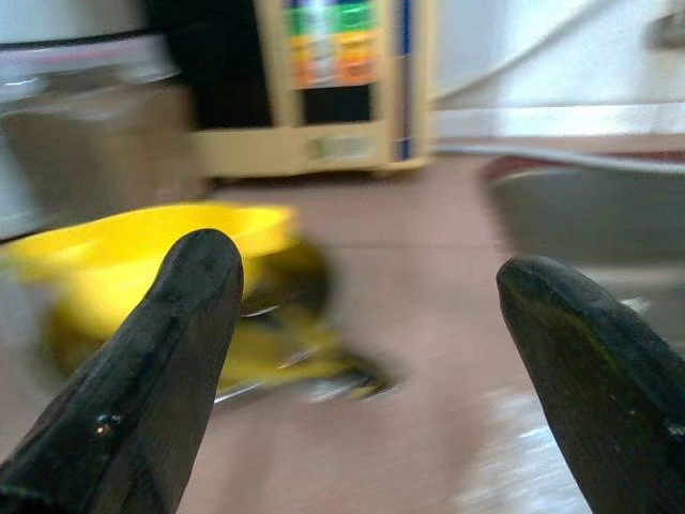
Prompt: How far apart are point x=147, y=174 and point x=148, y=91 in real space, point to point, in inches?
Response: About 2.3 in.

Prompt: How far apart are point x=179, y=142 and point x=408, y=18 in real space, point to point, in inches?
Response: About 8.1 in.

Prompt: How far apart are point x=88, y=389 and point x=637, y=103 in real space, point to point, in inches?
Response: About 23.8 in.

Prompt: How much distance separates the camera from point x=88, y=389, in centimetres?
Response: It's roughly 5.7 cm from the lens.

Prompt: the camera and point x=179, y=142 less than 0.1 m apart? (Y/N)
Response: N

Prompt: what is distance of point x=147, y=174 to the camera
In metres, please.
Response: Roughly 0.318 m.

